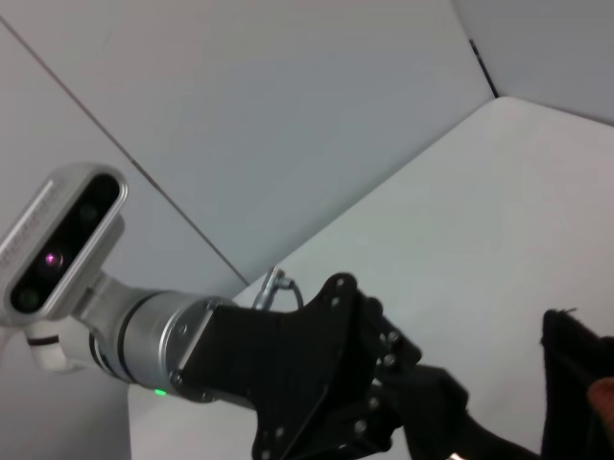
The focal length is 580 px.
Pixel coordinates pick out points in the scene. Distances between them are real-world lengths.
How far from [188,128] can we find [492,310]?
385 millimetres

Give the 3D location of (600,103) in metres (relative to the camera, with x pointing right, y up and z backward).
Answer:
(0.284, 0.127, -0.582)

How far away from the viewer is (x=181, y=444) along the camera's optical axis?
1.955ft

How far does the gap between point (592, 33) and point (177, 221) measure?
483 millimetres

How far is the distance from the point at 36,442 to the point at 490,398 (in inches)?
24.21

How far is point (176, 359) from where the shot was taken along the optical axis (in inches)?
9.94

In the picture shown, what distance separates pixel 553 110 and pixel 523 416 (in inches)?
15.09

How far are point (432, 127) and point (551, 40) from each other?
0.201 m

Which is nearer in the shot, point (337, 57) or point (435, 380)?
point (435, 380)

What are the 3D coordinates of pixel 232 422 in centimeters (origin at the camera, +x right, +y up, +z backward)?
(-8.0, -18.9, -57.8)

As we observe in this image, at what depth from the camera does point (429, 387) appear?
0.177 meters

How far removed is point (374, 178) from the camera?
2.507 feet

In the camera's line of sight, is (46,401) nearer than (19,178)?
No

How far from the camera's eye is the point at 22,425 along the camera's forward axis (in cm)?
75.2

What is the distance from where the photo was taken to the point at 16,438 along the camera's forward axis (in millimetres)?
758

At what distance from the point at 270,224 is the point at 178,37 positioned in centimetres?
24.8

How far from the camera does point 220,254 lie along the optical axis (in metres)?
0.742

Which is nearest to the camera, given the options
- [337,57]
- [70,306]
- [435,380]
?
[435,380]

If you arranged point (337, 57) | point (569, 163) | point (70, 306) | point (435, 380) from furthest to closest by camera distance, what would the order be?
point (337, 57) > point (569, 163) > point (70, 306) > point (435, 380)

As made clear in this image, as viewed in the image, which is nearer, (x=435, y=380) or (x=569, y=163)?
(x=435, y=380)

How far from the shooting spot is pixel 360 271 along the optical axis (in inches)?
25.05

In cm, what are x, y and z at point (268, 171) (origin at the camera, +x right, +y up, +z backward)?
(-5.6, 7.4, -71.4)

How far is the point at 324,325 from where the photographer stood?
21.3 centimetres
